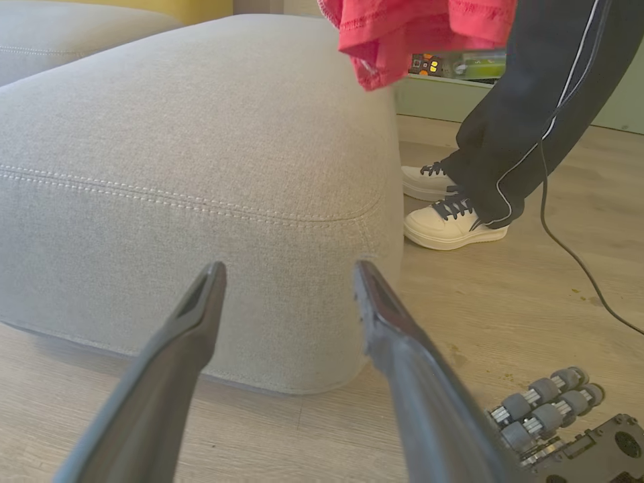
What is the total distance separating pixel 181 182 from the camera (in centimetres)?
26.9

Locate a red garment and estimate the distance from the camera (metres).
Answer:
(409,33), 0.255 metres

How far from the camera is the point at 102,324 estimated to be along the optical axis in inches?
13.81

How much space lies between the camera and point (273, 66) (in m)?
0.450

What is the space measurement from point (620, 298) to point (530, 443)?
665mm

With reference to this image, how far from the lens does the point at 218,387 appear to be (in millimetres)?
488

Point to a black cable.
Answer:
(596, 288)

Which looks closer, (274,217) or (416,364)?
(416,364)

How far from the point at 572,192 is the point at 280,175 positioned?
1.226 meters

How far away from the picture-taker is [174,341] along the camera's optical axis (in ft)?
0.233

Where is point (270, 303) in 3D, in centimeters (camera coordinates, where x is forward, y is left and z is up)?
(28.9, 4.6, -5.5)

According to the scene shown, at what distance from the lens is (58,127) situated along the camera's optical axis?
297 mm

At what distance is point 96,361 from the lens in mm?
490

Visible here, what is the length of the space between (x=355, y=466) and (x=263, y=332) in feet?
0.871

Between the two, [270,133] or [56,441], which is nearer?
[270,133]

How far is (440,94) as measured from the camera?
1.520m

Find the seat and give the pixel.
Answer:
(153, 168)

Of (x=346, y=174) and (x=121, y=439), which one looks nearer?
(x=121, y=439)

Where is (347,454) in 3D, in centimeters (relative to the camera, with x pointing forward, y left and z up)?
(45.0, -3.3, -28.7)

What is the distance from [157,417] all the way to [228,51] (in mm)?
542
